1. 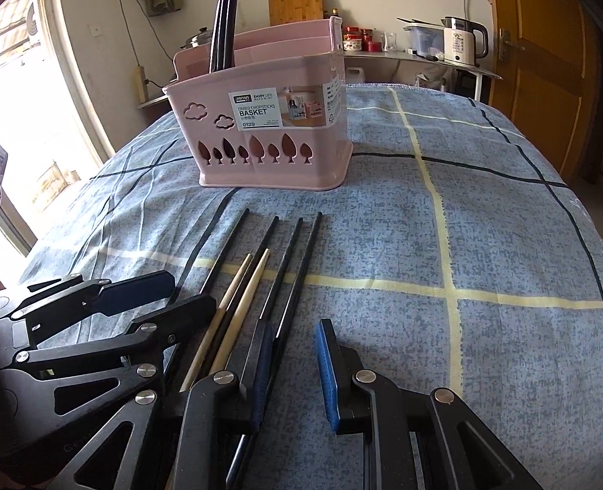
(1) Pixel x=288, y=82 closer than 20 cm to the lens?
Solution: Yes
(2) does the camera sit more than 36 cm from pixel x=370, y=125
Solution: No
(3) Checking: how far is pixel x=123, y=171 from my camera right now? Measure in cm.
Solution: 32.0
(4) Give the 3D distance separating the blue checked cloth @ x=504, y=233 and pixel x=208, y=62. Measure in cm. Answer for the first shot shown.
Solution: 28.2
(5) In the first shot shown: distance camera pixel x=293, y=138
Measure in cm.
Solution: 18.4
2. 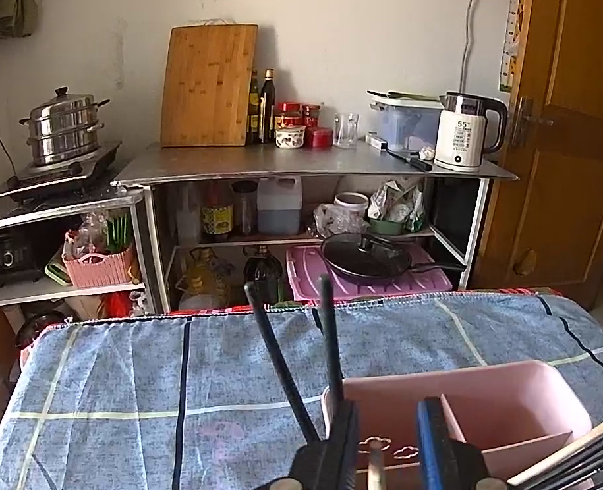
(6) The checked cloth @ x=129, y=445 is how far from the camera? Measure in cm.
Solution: 31.2
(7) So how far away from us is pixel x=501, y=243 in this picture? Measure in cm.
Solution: 139.1
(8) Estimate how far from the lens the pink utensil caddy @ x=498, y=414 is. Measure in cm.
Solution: 21.9
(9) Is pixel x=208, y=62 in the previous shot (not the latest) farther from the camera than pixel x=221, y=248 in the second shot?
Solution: No
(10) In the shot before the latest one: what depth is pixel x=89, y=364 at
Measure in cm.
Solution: 6.3
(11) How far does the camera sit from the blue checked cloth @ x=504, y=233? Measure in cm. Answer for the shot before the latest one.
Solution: 14.5
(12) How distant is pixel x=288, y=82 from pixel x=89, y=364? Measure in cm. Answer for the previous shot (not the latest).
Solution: 18.8
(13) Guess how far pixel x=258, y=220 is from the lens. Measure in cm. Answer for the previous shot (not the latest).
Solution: 18.8
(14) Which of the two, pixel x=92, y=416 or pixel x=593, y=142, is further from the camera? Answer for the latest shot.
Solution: pixel x=593, y=142
